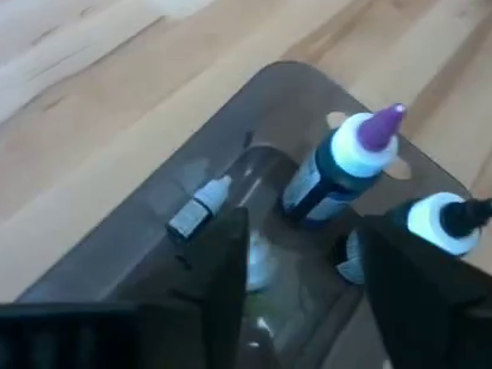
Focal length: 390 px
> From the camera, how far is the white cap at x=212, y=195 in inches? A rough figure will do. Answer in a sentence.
The white cap at x=212, y=195 sits 10 inches from the camera.
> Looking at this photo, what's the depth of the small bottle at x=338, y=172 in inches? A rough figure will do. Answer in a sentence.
In this image, the depth of the small bottle at x=338, y=172 is roughly 8 inches.
